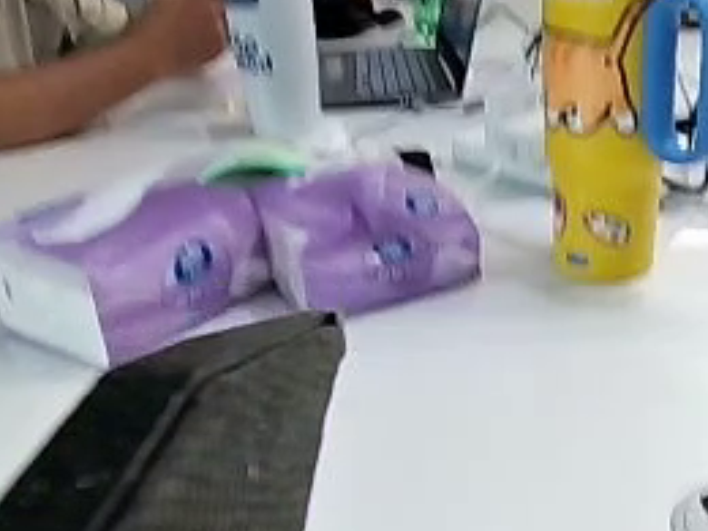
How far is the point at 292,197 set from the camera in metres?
0.517

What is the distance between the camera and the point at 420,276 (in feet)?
1.712

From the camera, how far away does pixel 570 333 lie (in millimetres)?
462

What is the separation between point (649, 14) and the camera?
1.439 ft

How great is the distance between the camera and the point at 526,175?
0.683 m

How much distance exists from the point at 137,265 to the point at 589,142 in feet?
0.867

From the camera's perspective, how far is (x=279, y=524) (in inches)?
3.39

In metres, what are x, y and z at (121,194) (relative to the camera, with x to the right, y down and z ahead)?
(-0.125, -0.039, 0.507)

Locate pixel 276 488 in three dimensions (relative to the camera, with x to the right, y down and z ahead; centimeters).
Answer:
(-0.7, 2.2, 8.6)

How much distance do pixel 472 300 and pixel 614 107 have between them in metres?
0.148

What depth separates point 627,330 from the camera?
0.457 meters

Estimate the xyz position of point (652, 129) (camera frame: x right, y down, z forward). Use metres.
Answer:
(0.173, -0.081, 0.459)

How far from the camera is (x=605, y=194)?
1.620 ft

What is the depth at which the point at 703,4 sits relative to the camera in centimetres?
40.8
